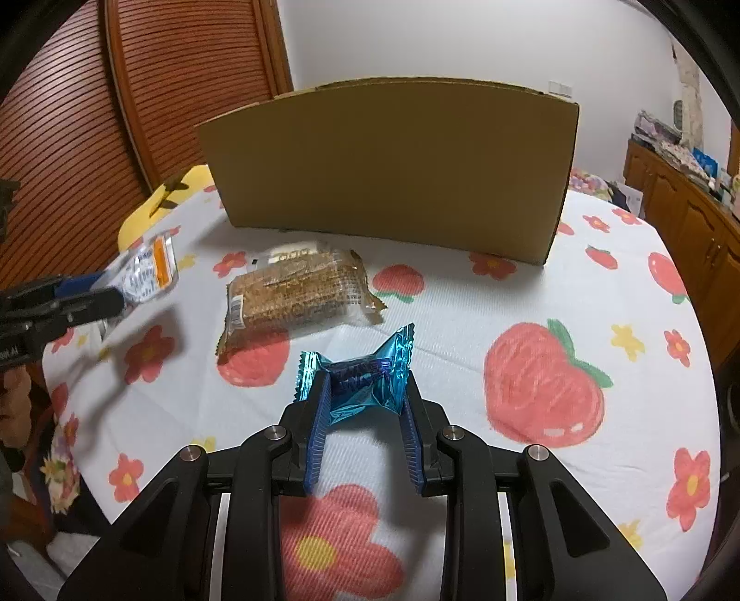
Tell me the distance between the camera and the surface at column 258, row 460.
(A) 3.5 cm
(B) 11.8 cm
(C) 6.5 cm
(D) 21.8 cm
(C)
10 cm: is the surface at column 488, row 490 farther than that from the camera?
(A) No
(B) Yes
(A)
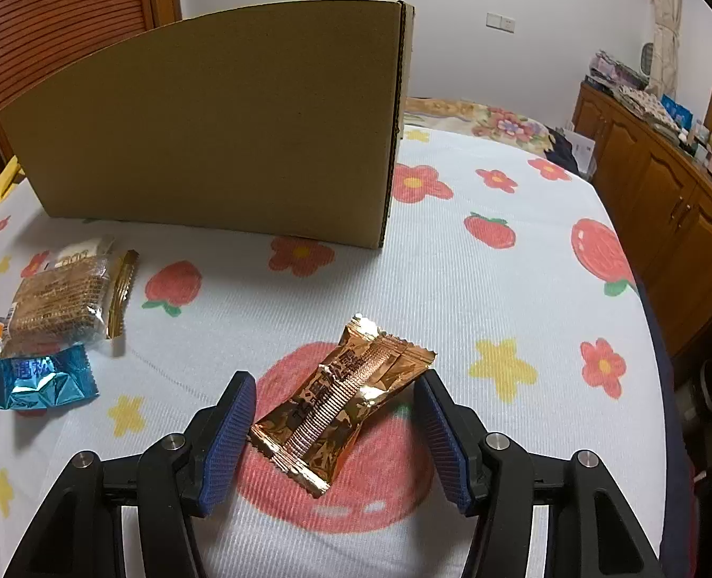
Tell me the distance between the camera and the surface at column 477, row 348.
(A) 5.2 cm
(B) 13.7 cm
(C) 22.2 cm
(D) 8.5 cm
(B)
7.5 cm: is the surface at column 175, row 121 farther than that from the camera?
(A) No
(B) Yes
(B)
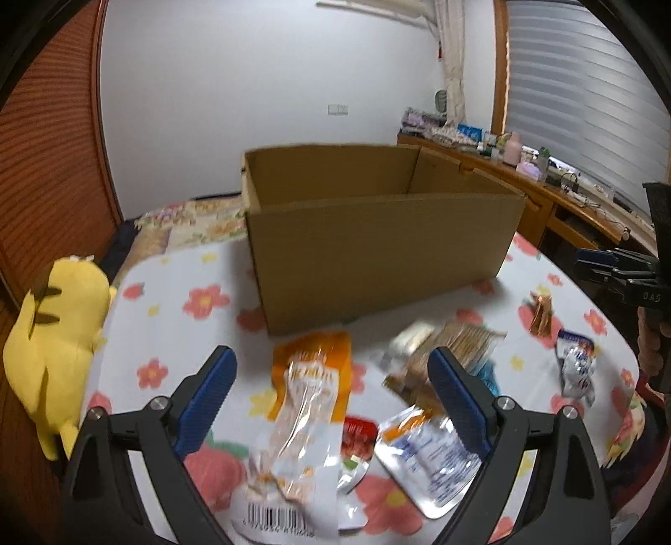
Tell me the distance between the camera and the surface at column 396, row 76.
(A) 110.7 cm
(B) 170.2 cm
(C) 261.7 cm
(B)
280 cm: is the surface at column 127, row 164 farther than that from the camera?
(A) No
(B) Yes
(A)
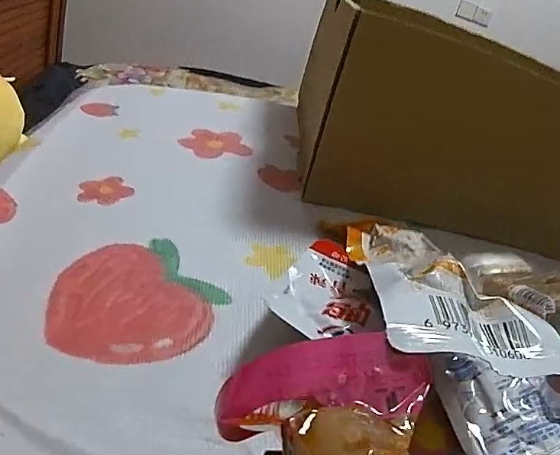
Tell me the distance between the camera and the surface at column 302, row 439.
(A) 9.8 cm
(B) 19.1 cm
(A)
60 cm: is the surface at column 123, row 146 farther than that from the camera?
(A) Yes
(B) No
(B)
